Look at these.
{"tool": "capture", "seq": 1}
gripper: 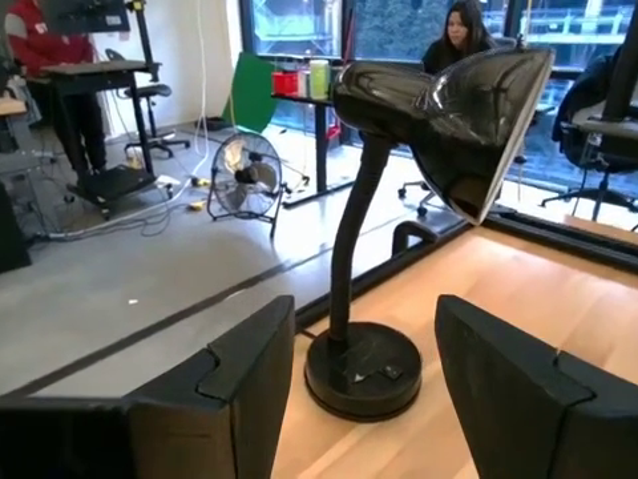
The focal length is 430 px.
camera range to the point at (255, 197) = 288 cm
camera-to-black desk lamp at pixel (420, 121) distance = 33 cm
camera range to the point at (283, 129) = 466 cm
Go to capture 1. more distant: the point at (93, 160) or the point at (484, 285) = The point at (93, 160)
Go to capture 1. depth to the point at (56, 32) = 252 cm
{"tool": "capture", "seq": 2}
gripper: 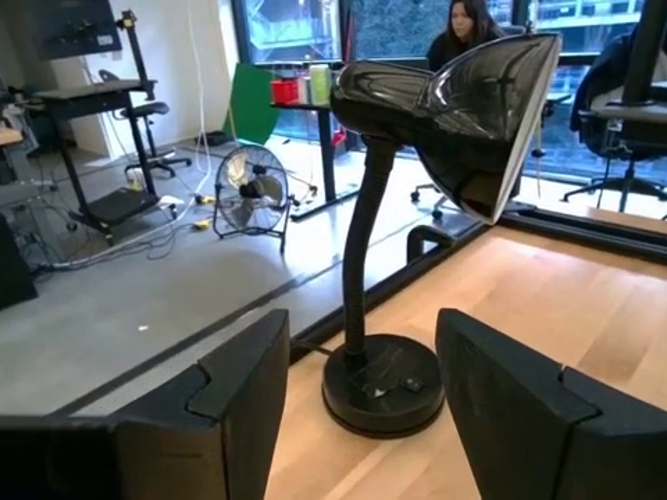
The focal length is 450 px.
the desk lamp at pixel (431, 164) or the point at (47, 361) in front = The desk lamp at pixel (431, 164)
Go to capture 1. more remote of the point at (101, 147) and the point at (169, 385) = The point at (101, 147)
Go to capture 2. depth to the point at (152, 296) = 233 cm
